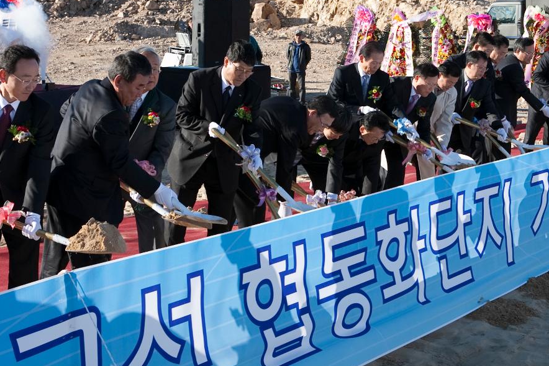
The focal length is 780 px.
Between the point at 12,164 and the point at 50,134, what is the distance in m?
0.24

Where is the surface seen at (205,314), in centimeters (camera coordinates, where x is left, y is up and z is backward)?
(28, -53, -318)

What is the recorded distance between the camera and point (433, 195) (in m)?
4.34

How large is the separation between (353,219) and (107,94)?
4.49ft

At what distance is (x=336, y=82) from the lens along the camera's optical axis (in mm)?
6042

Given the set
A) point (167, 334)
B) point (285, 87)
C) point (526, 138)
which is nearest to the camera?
point (167, 334)

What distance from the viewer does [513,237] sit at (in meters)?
5.00

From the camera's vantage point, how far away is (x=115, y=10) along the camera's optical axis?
28879mm

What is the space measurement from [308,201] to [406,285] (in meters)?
0.92

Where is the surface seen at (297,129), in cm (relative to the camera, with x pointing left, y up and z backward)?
(-14, 34, -496)

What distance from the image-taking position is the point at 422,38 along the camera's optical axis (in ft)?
32.8

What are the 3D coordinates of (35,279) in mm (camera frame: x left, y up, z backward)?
(1296, -525, -4328)

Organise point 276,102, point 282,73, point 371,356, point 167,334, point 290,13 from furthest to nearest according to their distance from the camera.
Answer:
point 290,13, point 282,73, point 276,102, point 371,356, point 167,334

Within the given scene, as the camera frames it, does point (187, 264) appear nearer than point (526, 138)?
Yes

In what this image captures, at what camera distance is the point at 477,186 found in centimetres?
466

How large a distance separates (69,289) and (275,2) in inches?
1123

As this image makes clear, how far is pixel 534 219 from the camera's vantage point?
5.18 m

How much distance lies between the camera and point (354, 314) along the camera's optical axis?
3899 mm

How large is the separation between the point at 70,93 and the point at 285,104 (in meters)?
5.98

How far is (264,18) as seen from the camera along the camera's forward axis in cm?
2760

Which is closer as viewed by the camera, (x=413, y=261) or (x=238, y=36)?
(x=413, y=261)

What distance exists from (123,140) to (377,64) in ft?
8.41

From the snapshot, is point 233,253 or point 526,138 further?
point 526,138
